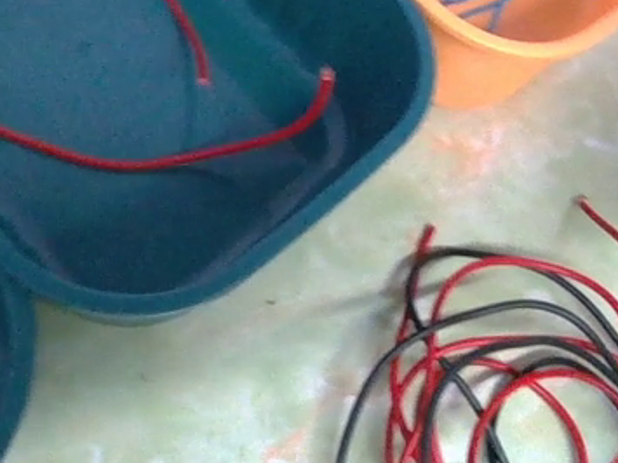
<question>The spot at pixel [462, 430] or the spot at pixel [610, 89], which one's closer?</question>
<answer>The spot at pixel [462, 430].</answer>
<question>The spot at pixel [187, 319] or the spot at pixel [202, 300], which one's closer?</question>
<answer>The spot at pixel [202, 300].</answer>
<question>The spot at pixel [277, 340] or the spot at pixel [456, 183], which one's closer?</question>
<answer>The spot at pixel [277, 340].</answer>
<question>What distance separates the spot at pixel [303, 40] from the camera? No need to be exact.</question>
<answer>11 in.</answer>
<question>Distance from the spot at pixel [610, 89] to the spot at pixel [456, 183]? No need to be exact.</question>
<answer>4 in.</answer>
